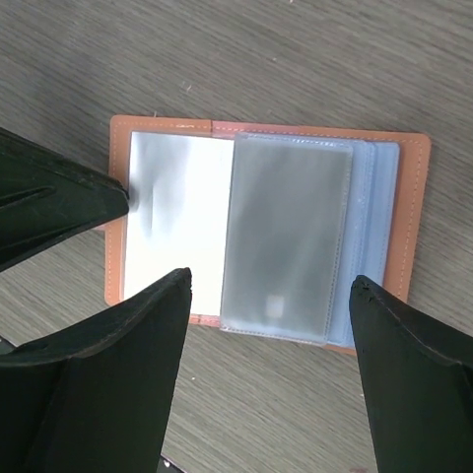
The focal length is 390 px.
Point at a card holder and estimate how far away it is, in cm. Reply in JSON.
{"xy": [290, 182], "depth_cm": 17.8}
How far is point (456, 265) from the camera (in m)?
0.17
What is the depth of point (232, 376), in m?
0.21
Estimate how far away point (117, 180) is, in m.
0.20
